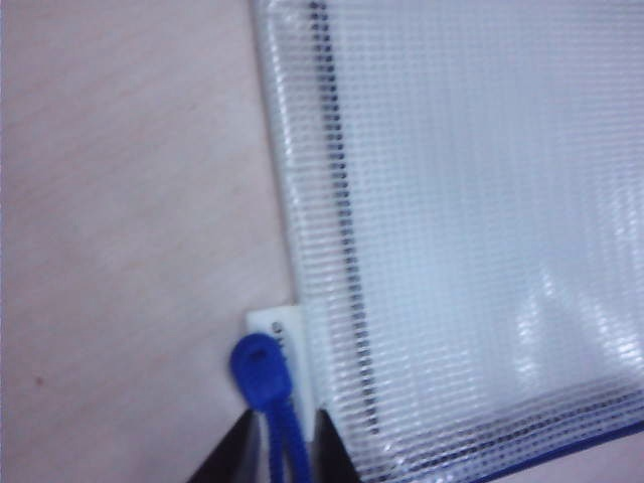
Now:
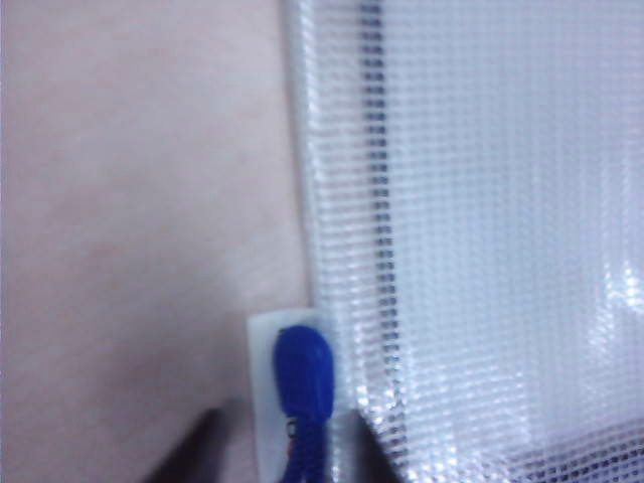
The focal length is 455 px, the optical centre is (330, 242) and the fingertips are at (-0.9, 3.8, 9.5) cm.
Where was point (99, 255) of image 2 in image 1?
[126, 269]
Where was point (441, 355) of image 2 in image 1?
[401, 339]
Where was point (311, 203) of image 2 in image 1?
[291, 223]
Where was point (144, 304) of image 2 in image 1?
[163, 307]
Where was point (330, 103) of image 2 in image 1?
[301, 147]
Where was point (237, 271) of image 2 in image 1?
[235, 278]
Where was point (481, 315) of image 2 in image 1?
[431, 306]
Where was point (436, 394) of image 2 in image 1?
[400, 371]
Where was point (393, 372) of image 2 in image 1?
[366, 354]
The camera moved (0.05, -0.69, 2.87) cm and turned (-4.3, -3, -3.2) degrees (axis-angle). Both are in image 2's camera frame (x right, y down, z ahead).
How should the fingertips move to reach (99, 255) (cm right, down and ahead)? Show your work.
Same point in image 1: (126, 269)
Lens distortion: small
Without the rotation = (126, 269) rotated by (4.3, 3, 3.2) degrees = (154, 224)
Shift in x = 154 - 99 = 55 px
Pixels from centre = 154 - 330 = -176 px
Depth = (focal length * move right - pixels from centre * move ahead) / shift = (455 * 0.05 - (-176) * 2.87) / 55 = (22.75 - (-505.12)) / 55 = 527.87 / 55 = 9.6 cm
Right of the camera = (x - centre x) * depth / focal length = (99 - 330) * 9.6 / 455 = -4.9 cm
Down from the camera = (y - centre y) * depth / focal length = (255 - 242) * 9.6 / 455 = 0.3 cm
From the fingertips = (right, down, depth) - fingertips = (-4.9, 0.3, 9.6) - (-0.9, 3.8, 9.5) = (-4.0, -3.5, 0.1) cm
Would the fingertips close on that exact spot? no
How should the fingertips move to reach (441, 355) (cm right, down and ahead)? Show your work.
Same point in image 1: (401, 339)
Lens distortion: small
Without the rotation = (401, 339) rotated by (4.3, 3, 3.2) degrees = (420, 309)
Shift in y = 309 - 355 = -46 px
Pixels from centre = 309 - 242 = 67 px
Depth = (focal length * move down - pixels from centre * move ahead) / shift = (455 * (-0.69) - 67 * 2.87) / (-46) = (-313.95 - 192.29) / (-46) = -506.24 / (-46) = 11.0 cm
Right of the camera = (x - centre x) * depth / focal length = (441 - 330) * 11.0 / 455 = 2.7 cm
Down from the camera = (y - centre y) * depth / focal length = (355 - 242) * 11.0 / 455 = 2.7 cm
From the fingertips = (right, down, depth) - fingertips = (2.7, 2.7, 11.0) - (-0.9, 3.8, 9.5) = (3.6, -1.1, 1.5) cm
Would the fingertips close on that exact spot? no
